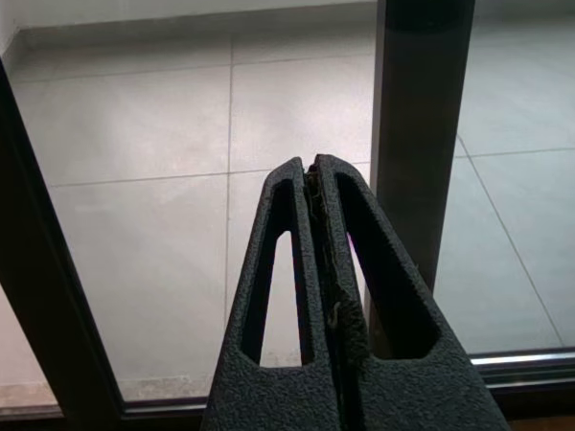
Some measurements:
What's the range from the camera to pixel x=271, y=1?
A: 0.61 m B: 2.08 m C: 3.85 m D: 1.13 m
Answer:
B
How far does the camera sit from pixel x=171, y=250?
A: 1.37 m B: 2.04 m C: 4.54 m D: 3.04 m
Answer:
A
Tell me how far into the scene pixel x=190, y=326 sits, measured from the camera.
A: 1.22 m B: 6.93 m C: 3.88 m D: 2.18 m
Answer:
A
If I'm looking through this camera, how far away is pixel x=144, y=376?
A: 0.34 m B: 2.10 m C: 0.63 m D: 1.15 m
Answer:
D
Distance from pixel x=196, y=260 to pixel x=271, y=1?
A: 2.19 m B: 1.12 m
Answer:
B
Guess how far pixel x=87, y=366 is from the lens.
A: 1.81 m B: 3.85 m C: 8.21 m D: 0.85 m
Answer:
D
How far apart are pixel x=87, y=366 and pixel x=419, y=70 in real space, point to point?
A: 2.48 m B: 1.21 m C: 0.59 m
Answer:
C
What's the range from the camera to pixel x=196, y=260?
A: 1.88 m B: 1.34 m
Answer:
B
